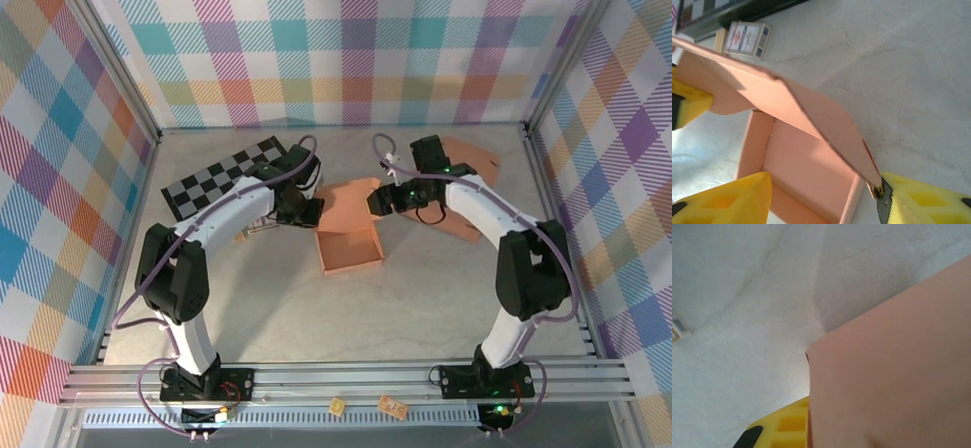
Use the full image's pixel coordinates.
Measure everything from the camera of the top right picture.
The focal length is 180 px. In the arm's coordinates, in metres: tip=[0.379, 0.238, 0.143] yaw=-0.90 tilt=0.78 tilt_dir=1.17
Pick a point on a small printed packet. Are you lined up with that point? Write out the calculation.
Small printed packet: pixel (747, 35)
Where the gripper would land if lowered straight down: (871, 164)
Offset right in the picture ≈ -0.195 m
Offset up in the picture ≈ 0.215 m
Picture right, in the arm's axes = (cos(yaw), sin(yaw)) = (cos(-0.90), sin(-0.90)) = (0.622, -0.783)
Picture up, in the arm's axes = (-sin(yaw), cos(yaw)) = (0.783, 0.622)
Move = offset right × picture right + offset up × picture up = -0.195 × (0.622, -0.783) + 0.215 × (0.783, 0.622) = (0.047, 0.286) m
Target = tip + move = (0.379, 0.238) + (0.047, 0.286) = (0.426, 0.524) m
Distance to move = √(0.047² + 0.286²) = 0.290 m
Lined up (within 0.02 m)? 0.290 ≥ 0.02, so no
